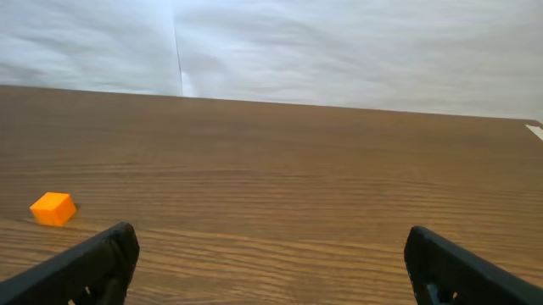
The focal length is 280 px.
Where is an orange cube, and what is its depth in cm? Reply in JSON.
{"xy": [53, 208], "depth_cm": 30.4}
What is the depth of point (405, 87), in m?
0.589
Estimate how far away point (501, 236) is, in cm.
32.8
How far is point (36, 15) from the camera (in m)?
0.565
